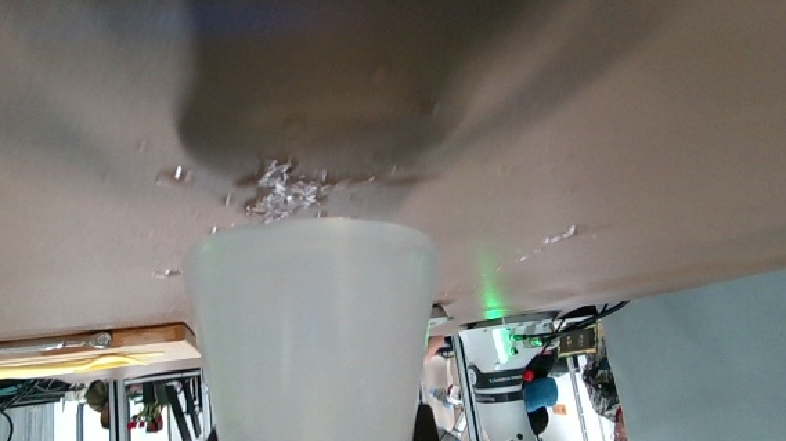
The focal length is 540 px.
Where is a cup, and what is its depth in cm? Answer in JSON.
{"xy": [312, 307], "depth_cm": 11.2}
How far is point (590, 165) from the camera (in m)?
0.193
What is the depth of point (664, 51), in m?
0.119
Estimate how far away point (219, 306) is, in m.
0.122
